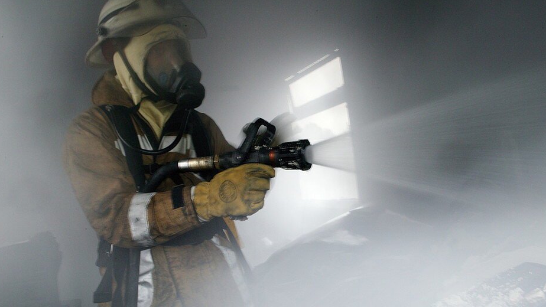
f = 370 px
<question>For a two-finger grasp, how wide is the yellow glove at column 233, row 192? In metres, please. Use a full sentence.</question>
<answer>A gripper closing on the yellow glove at column 233, row 192 needs an opening of about 0.117 metres.</answer>
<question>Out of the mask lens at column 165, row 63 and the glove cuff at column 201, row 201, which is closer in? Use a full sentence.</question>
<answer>In this photo, of the mask lens at column 165, row 63 and the glove cuff at column 201, row 201, the one closer to the camera is the glove cuff.</answer>
